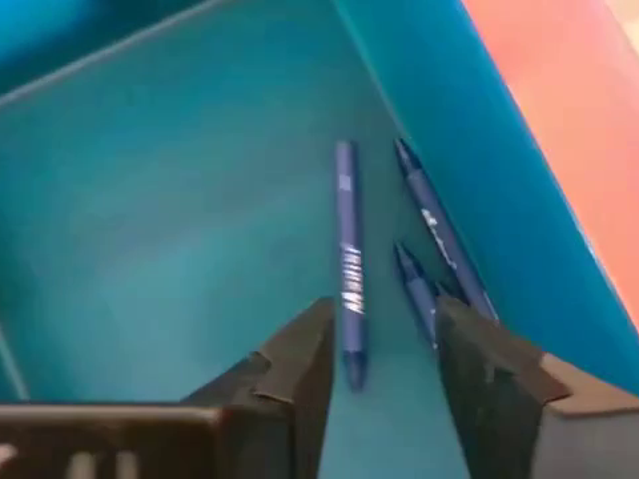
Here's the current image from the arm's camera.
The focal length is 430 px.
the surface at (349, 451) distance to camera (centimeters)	15
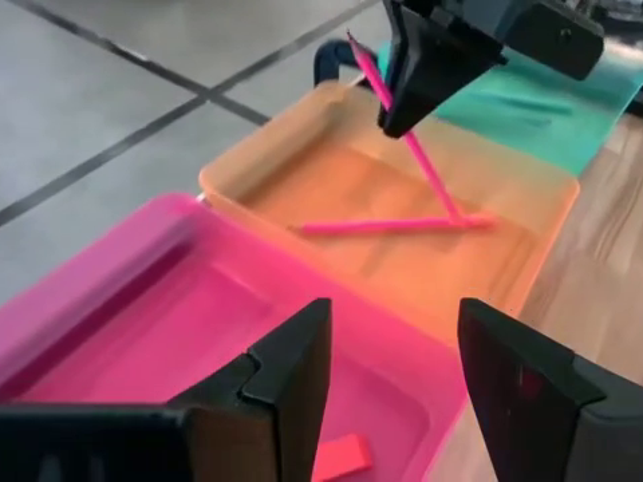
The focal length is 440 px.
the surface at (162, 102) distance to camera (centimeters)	210
